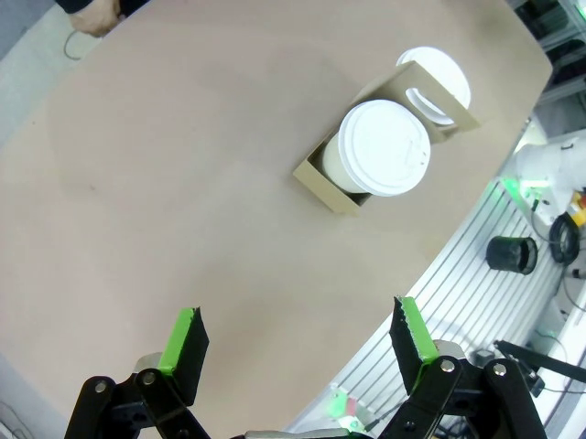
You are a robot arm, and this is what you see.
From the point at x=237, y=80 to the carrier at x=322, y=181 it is 19 cm.
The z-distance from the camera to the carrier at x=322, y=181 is 41 cm.
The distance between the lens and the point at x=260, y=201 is 44 cm.
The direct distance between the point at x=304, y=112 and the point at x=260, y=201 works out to 14 cm.
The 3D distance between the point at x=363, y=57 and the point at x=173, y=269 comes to 43 cm.
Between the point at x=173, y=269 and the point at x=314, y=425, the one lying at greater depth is the point at x=314, y=425.
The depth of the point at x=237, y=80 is 44 cm.
